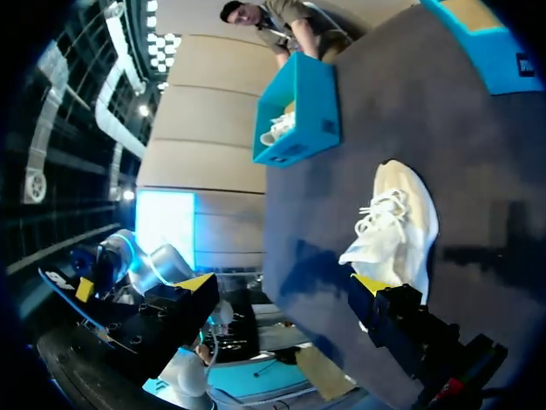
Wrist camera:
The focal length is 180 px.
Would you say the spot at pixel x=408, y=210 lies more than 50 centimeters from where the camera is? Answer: nope
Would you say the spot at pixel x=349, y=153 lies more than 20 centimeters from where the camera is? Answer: yep
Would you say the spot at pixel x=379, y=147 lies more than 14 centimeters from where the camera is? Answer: yep
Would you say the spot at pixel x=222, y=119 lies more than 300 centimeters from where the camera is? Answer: nope
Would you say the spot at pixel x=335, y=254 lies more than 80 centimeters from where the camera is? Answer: nope
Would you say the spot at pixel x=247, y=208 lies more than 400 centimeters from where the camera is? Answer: nope
